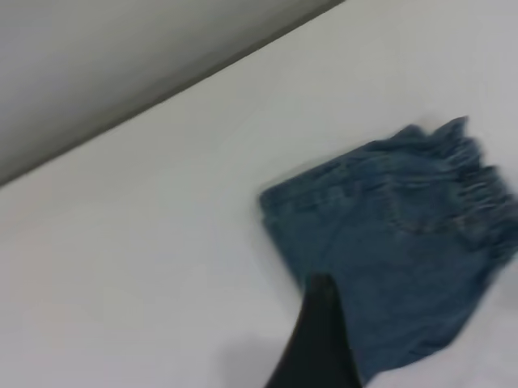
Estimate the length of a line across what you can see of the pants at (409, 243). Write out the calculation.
Physical span ≈ 23.3 cm
Edge pixels: (354, 149), (459, 329)
Apparent span = √((459 - 354)² + (329 - 149)²) = 208 px
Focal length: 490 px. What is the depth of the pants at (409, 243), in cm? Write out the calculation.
Distance = focal length · physical span / apparent span = 490 · 23.3 / 208 = 54.9 cm
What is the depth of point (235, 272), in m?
0.596
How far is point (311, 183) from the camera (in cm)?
57.4
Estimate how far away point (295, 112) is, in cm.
65.5
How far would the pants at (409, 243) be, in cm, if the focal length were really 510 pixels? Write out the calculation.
Distance = focal length · physical span / apparent span = 510 · 23.3 / 208 = 57.1 cm
